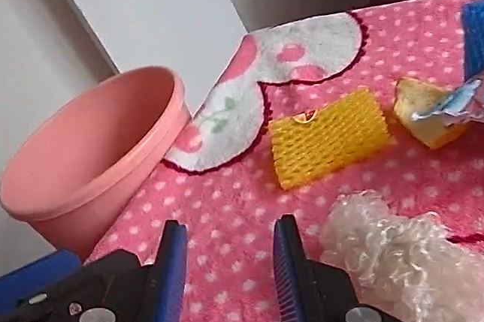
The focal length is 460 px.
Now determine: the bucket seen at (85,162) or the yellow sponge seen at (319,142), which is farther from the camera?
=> bucket
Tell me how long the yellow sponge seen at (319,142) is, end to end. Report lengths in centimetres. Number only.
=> 8
